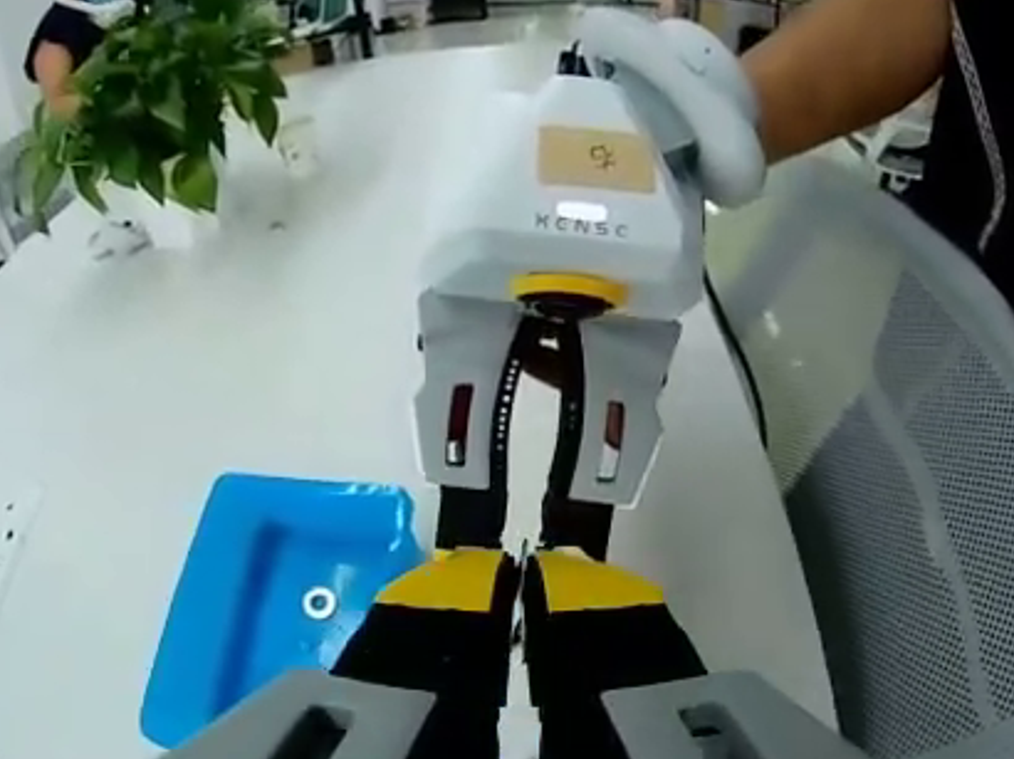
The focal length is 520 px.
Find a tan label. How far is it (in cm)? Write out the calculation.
Pixel: (572, 154)
Opposite edges: (537, 153), (653, 164)
Span in the image = sqrt((653 - 537)^2 + (164 - 153)^2) = 117 px
Actual span ≈ 2.5 cm
Depth = focal length * actual span / span in the image = 520 * 2.5 / 117 = 11.1 cm
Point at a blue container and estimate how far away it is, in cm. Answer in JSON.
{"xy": [293, 559], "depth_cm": 26.9}
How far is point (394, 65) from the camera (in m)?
1.42
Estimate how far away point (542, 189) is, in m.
0.11
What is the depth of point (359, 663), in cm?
6.1
